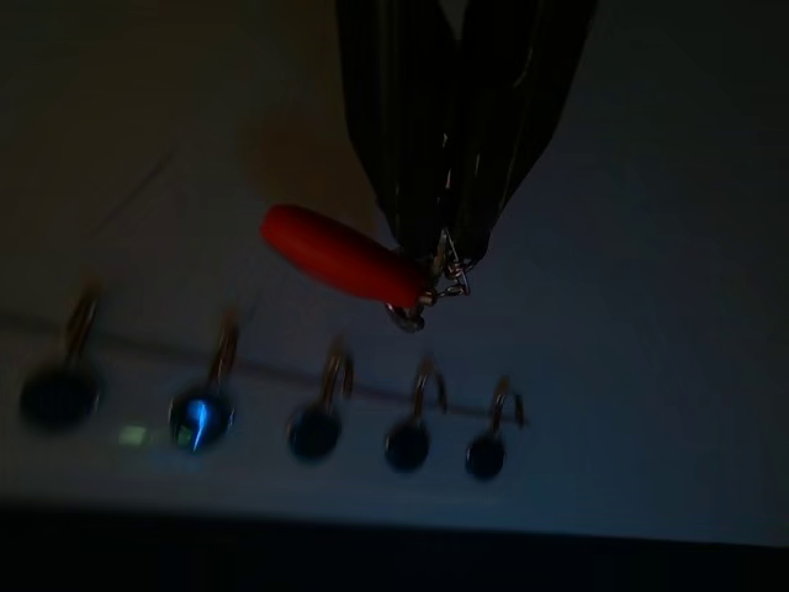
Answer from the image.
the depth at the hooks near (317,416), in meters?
The z-distance from the camera to the hooks near (317,416) is 0.168 m.
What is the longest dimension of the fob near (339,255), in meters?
Along its longest axis, the fob near (339,255) measures 0.043 m.
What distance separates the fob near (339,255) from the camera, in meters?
From where the picture was taken, the fob near (339,255) is about 0.112 m away.
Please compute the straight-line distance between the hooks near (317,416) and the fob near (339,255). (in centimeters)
The segment joining the hooks near (317,416) and the fob near (339,255) has a length of 7.6 cm.
